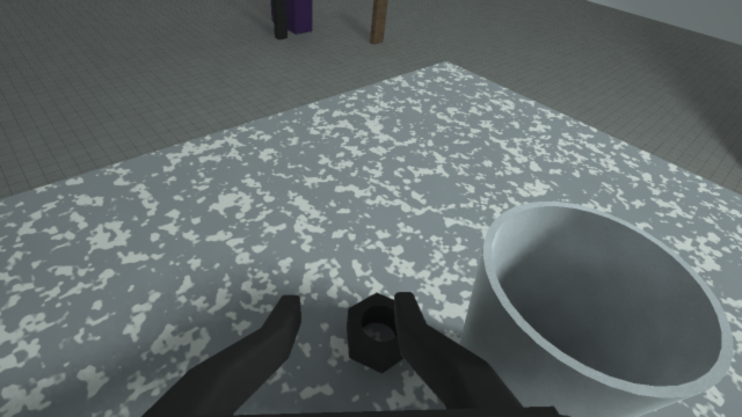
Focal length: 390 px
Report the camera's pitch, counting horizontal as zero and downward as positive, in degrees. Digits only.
42
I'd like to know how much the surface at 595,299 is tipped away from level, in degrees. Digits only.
83
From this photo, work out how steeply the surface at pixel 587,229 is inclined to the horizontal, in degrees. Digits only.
83
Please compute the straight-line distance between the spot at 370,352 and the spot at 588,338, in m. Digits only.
0.099
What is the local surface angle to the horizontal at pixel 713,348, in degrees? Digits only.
83
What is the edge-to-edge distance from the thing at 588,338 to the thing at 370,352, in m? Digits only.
0.021
